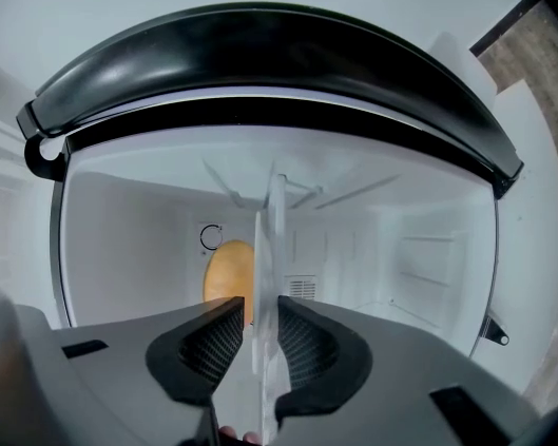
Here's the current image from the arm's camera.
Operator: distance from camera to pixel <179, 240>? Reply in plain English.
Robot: Around 0.227 m.
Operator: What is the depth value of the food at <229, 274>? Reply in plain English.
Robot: Close to 0.132 m.
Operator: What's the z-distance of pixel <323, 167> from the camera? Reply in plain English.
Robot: I'd say 0.098 m.
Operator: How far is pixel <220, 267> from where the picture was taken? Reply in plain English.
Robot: Looks like 0.131 m.
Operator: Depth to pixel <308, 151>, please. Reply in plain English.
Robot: Somewhere near 0.080 m.
